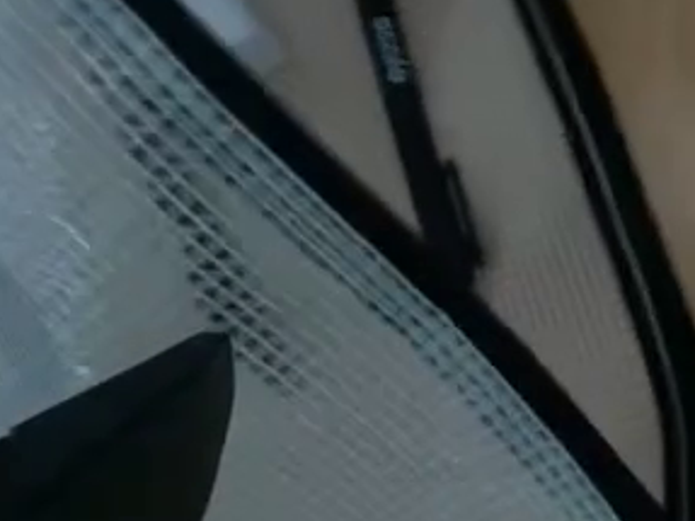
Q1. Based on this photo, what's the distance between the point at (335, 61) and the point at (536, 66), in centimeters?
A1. approx. 5.5 cm

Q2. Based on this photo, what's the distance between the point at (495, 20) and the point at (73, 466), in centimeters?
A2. approx. 17.2 cm

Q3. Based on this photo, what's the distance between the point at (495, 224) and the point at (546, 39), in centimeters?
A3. approx. 5.1 cm

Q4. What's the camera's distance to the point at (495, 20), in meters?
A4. approx. 0.207 m

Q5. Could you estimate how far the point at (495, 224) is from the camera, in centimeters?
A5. approx. 20.4 cm

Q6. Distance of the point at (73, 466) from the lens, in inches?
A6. approx. 2.7 in

